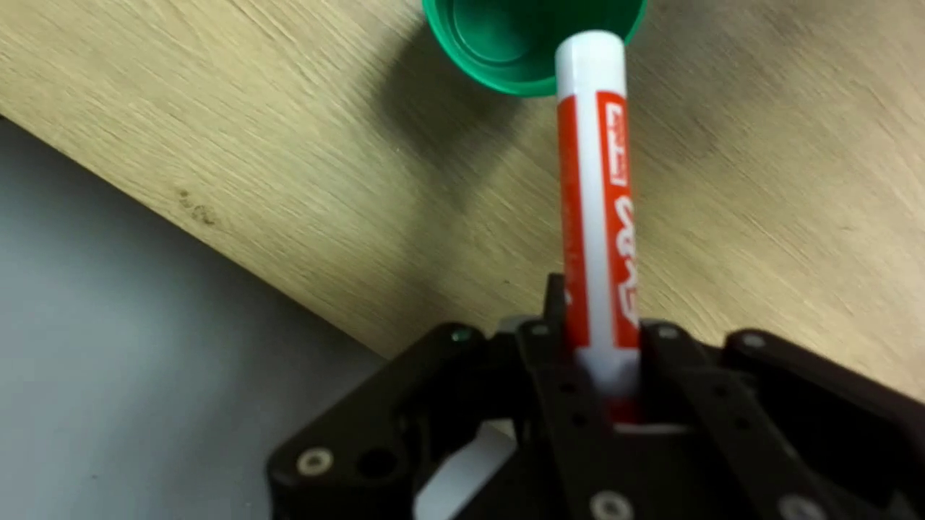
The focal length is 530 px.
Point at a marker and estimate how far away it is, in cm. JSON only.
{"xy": [598, 232], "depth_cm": 13.3}
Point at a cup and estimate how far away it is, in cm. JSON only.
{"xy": [499, 35], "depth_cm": 26.3}
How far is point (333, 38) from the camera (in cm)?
26.1
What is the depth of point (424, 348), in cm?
12.0
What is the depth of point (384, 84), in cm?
26.9
